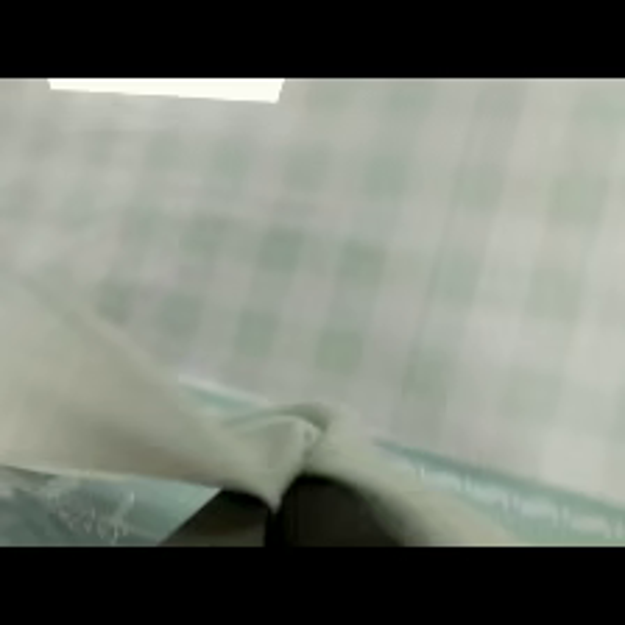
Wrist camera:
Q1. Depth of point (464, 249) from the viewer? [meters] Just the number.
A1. 0.536

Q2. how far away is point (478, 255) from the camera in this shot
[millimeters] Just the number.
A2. 531

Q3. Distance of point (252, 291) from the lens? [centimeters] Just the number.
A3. 58.9

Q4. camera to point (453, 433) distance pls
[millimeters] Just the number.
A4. 501

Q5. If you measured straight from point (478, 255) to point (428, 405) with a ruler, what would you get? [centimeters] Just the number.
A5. 13.3

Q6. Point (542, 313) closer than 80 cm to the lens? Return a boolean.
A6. True

